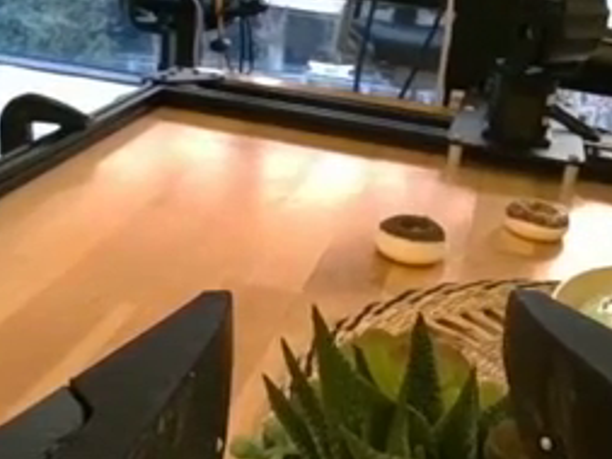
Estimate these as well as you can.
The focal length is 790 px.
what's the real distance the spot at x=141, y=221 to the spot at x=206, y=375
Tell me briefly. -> That's roughly 49.5 cm.
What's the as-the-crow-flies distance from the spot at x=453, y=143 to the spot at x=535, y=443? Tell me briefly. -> About 67.8 cm.
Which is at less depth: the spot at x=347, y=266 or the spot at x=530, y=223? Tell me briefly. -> The spot at x=347, y=266, it seems.
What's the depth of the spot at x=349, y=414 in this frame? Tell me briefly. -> Around 21.7 cm.
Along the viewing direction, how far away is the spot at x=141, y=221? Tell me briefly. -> 56.5 cm from the camera.
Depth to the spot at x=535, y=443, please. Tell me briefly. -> I'd estimate 9.7 cm.
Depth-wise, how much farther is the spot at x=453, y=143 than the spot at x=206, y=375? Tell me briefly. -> Looks like 67.4 cm.
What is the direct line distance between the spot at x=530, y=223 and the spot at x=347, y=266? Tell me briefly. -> Straight line: 17.1 cm.
